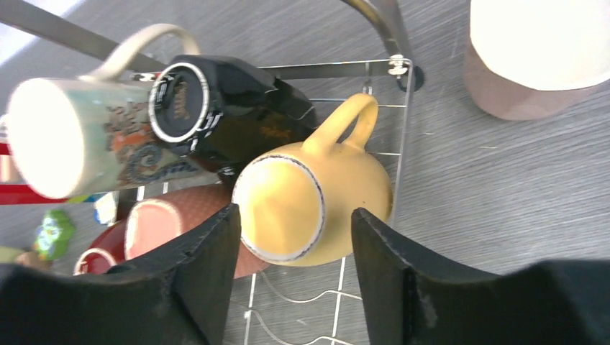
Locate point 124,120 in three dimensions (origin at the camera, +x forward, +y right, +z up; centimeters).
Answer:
(19.7, -11.3, 3.6)

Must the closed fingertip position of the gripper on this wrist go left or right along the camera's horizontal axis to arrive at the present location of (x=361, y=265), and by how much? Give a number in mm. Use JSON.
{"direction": "right", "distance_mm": 27}

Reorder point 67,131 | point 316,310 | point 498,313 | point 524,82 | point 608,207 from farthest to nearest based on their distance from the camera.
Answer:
point 316,310
point 608,207
point 67,131
point 524,82
point 498,313

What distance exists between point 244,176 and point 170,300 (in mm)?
96

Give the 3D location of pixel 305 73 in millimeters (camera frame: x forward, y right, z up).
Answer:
(265, 3, 88)

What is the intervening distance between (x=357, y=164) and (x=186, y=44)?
0.191m

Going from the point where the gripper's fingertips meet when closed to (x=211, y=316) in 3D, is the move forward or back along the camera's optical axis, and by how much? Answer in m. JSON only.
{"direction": "back", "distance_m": 0.047}

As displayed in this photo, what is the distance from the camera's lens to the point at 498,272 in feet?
0.810

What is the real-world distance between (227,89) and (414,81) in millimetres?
173

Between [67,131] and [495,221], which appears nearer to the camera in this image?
[67,131]

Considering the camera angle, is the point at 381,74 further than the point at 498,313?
Yes

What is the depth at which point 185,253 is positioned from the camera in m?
0.089

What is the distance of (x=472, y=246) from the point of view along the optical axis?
0.255 m

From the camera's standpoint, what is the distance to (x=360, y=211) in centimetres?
13.6

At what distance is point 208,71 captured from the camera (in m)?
0.171

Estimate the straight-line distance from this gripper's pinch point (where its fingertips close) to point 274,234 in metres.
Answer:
0.016

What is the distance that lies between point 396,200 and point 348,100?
12.0 centimetres

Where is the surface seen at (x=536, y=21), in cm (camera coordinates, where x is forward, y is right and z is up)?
(15.0, 11.5, 7.5)

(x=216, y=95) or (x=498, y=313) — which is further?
(x=216, y=95)

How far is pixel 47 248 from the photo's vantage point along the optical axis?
47.1 cm

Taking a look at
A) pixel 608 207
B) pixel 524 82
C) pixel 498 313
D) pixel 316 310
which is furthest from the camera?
pixel 316 310

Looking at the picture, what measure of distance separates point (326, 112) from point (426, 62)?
10.1cm

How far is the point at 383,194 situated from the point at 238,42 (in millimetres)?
263

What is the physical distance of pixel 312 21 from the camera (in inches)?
12.75

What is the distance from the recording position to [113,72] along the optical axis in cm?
21.1

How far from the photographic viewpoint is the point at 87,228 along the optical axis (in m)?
0.462

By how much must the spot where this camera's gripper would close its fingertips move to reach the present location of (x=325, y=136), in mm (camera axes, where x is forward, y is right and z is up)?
(20, 16, 39)
